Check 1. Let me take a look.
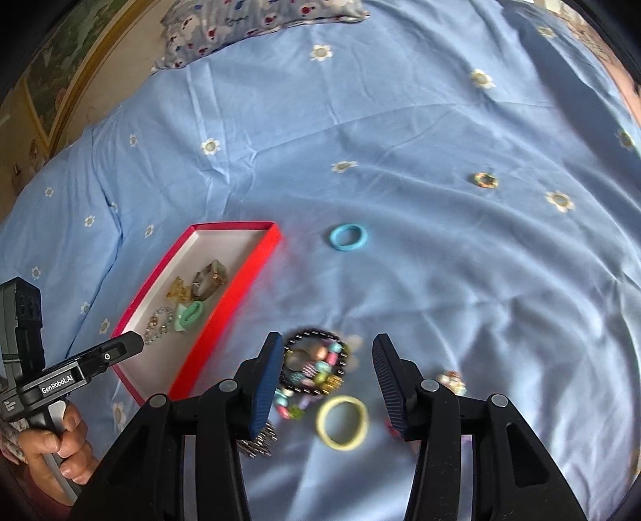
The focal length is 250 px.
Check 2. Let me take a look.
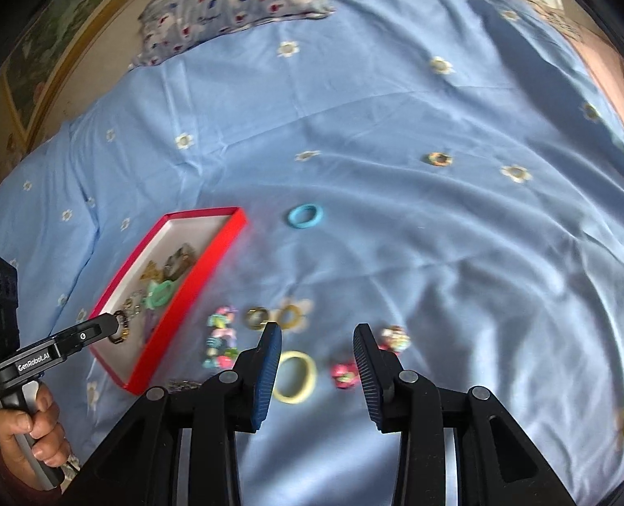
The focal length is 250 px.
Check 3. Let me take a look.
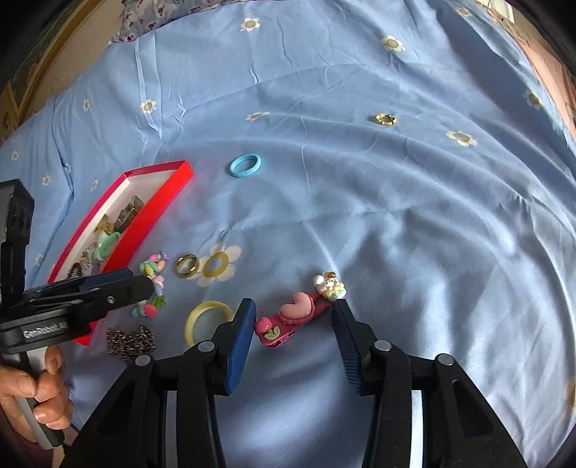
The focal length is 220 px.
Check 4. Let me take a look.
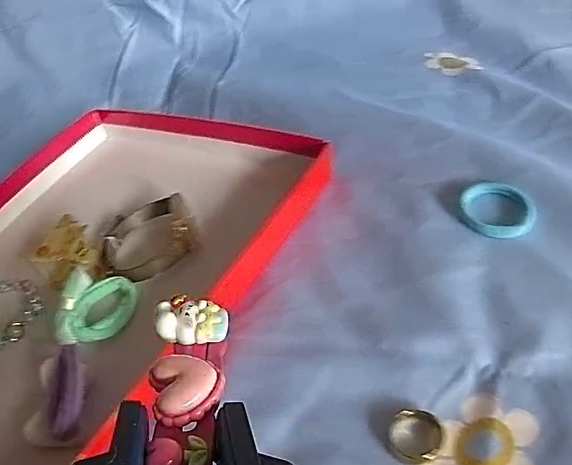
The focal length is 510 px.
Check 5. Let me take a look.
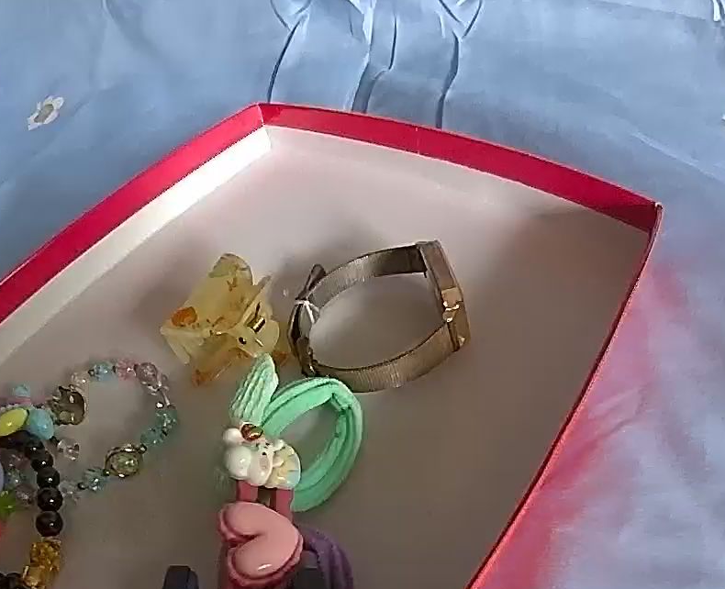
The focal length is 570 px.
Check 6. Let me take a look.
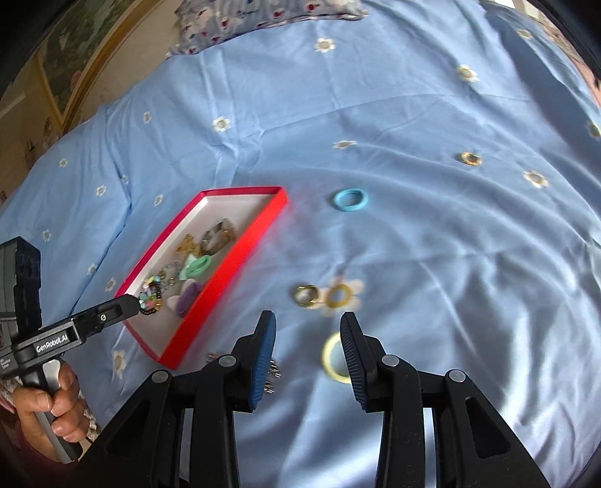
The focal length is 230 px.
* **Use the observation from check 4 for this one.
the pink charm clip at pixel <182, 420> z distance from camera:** 11 centimeters
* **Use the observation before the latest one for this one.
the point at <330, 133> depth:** 28 centimeters
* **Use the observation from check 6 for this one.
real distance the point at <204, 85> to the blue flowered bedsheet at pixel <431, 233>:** 64 centimeters
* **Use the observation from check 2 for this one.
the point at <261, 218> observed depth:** 34 centimeters
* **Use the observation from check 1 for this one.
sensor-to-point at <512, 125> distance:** 27 centimeters
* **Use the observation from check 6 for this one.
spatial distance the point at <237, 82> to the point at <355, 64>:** 29 centimeters
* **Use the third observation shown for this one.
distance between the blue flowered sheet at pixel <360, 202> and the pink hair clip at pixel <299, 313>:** 10 centimeters
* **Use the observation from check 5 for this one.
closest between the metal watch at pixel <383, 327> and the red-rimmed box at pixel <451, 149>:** The metal watch
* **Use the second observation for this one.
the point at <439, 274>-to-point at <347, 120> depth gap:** 23 centimeters
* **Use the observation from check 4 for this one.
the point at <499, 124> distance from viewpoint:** 32 centimeters
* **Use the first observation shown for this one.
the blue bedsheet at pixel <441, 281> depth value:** 20 centimeters
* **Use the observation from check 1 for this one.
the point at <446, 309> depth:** 18 centimeters
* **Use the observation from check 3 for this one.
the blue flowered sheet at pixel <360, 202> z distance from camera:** 17 centimeters
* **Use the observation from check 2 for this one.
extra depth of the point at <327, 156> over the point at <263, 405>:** 32 centimeters
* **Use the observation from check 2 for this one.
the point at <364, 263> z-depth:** 23 centimeters
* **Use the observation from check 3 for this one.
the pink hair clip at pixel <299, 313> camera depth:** 12 centimeters
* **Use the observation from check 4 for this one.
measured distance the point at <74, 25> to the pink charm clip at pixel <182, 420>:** 54 centimeters
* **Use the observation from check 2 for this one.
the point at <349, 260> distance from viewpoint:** 23 centimeters
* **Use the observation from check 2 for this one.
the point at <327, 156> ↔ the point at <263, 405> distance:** 38 centimeters
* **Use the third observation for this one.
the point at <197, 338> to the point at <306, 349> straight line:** 7 centimeters
